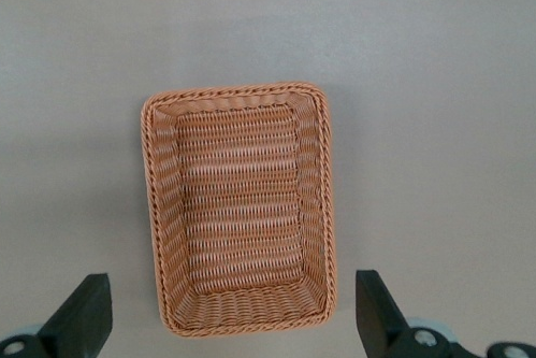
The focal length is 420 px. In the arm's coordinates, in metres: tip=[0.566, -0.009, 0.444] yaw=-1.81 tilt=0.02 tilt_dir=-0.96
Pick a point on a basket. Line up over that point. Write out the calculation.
Basket: at (238, 155)
Going straight down, the gripper lands at: (246, 139)
Offset right in the picture: about -0.010 m
Offset up in the picture: about -0.023 m
Picture right, in the arm's axes = (cos(yaw), sin(yaw)) = (cos(-1.81), sin(-1.81)) = (-0.237, -0.972)
Picture up, in the arm's axes = (-sin(yaw), cos(yaw)) = (0.972, -0.237)
Move = offset right * picture right + offset up * picture up = -0.010 * (-0.237, -0.972) + (-0.023) * (0.972, -0.237) = (-0.020, 0.015) m
Goal = tip + move = (0.566, -0.009) + (-0.020, 0.015) = (0.546, 0.006) m
Distance to move = sqrt((-0.020)^2 + 0.015^2) = 0.025 m
Lined up to begin with (within 0.02 m)? 0.025 >= 0.02, so no
